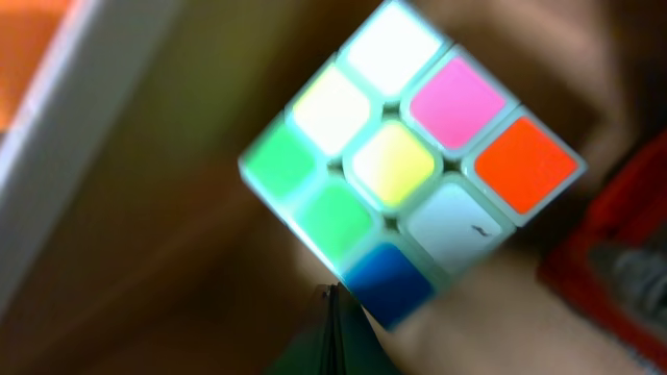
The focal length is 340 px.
Compute the depth of the spot at pixel 443,240 in camera coordinates. Tell me briefly.
Close to 77 millimeters.
Compute the depth of the spot at pixel 332,323 in camera coordinates. Tell me briefly.
Close to 74 millimeters.
Compute the depth of the spot at pixel 377,83 in camera coordinates. Tell me briefly.
Close to 78 millimeters.
Compute the depth of the spot at pixel 486,352 in camera coordinates. Tell me briefly.
Close to 126 millimeters.
